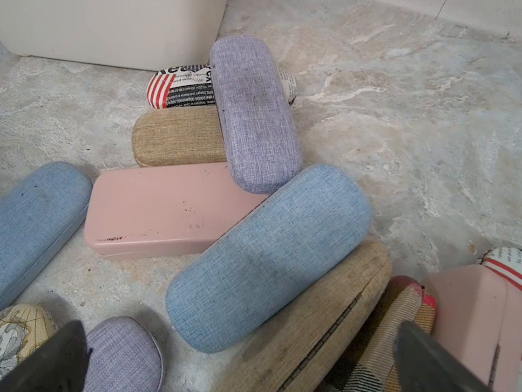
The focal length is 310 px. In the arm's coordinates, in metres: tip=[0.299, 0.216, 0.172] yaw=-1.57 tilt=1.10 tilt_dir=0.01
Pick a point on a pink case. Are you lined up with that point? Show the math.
Pink case: pixel (161, 209)
Where the gripper would land, going straight down: (242, 370)
Error right in the picture ≈ -0.067 m
Error up in the picture ≈ 0.107 m
Picture right, in the arm's axes = (cos(yaw), sin(yaw)) = (cos(-1.57), sin(-1.57)) = (0.001, -1.000)
Picture up, in the arm's axes = (-sin(yaw), cos(yaw)) = (1.000, 0.001)
Move = error right × picture right + error up × picture up = -0.067 × (0.001, -1.000) + 0.107 × (1.000, 0.001) = (0.107, 0.067) m
New position = tip + move = (0.299, 0.216) + (0.107, 0.067) = (0.406, 0.283) m
Distance to move = √(0.107² + 0.067²) = 0.126 m
Lined up (within 0.02 m)? 0.126 ≥ 0.02, so no
